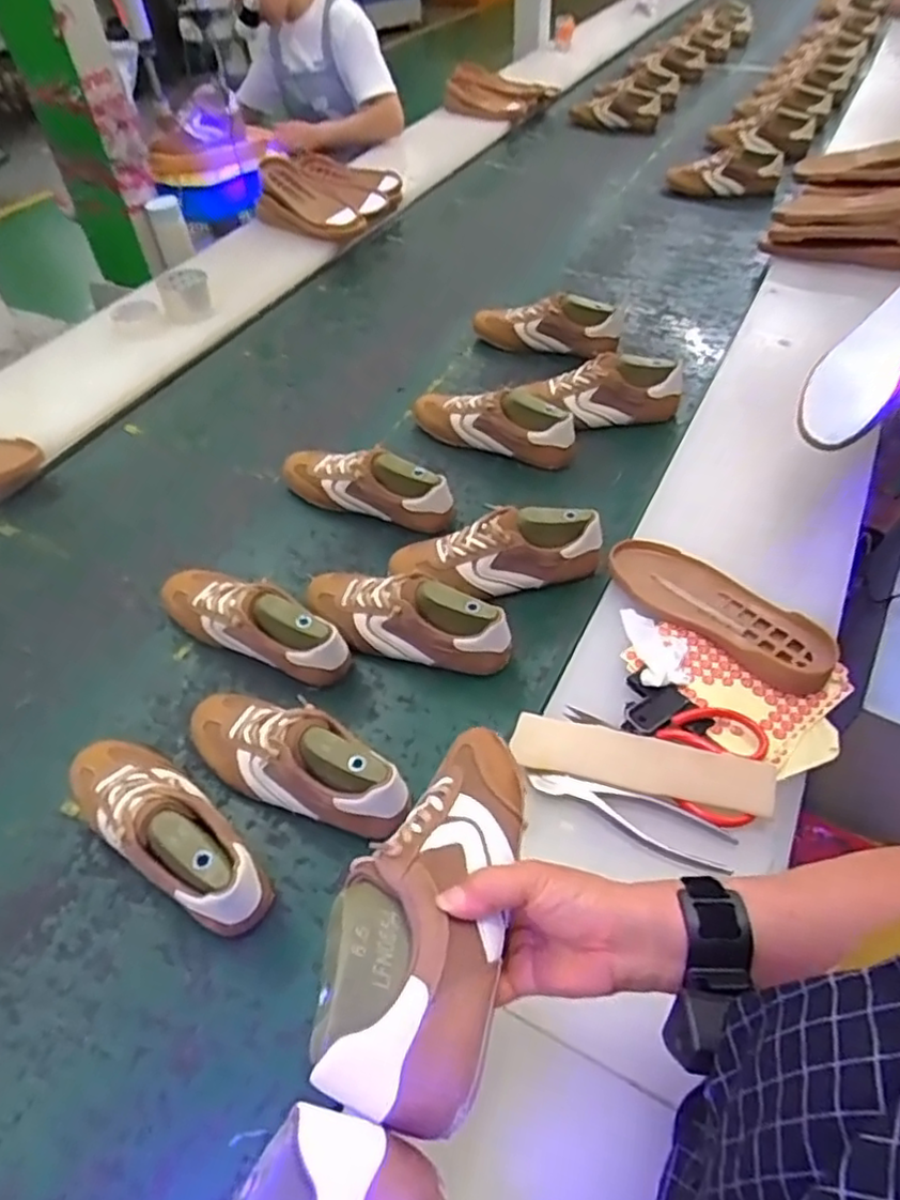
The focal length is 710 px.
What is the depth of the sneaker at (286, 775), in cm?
70.1
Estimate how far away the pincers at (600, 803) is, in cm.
62.6
